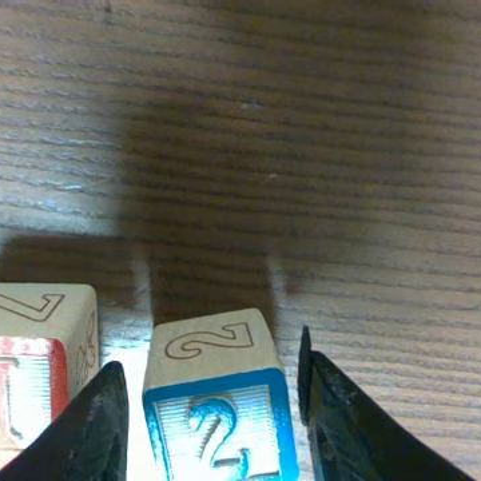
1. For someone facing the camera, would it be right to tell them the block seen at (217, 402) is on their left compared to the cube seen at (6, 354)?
Yes
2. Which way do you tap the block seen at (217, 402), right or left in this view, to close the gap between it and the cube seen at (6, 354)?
Left
